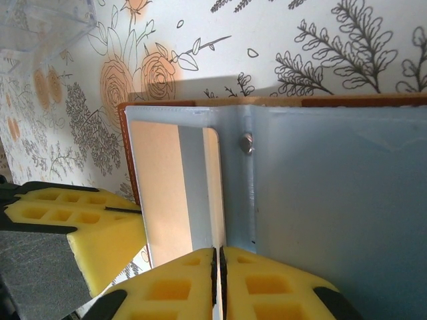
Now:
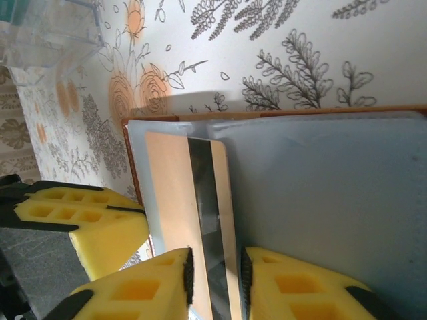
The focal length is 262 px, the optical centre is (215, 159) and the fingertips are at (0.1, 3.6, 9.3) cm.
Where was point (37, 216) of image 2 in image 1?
[30, 218]
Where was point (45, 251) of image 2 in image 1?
[39, 255]
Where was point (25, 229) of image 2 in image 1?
[18, 231]
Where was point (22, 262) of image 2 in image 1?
[13, 268]
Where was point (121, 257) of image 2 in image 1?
[120, 260]
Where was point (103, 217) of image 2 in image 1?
[102, 218]
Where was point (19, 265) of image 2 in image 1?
[10, 271]
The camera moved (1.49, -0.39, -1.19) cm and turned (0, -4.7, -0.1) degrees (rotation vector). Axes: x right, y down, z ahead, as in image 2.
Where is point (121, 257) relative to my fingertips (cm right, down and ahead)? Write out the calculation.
Match in image 1: (120, 260)
Lens distortion: small
Without the rotation = (120, 260) rotated by (0, 4.7, 0.1) degrees = (143, 257)
Parallax in x = 143 - 121 = 22 px
Pixels from centre = 143 - 215 = -72 px
Depth = (focal length * move right - pixels from centre * move ahead) / parallax = (262 * 1.49 - (-72) * (-1.19)) / 22 = (390.38 - 85.68) / 22 = 304.7 / 22 = 13.8 cm
Right of the camera = (x - centre x) * depth / focal length = (121 - 215) * 13.8 / 262 = -5.0 cm
Down from the camera = (y - centre y) * depth / focal length = (257 - 159) * 13.8 / 262 = 5.2 cm
Offset = (right, down, depth) - fingertips = (-5.0, 5.2, 13.8) - (0.1, 3.6, 9.3) = (-5.1, 1.6, 4.5) cm
Between the fingers? no
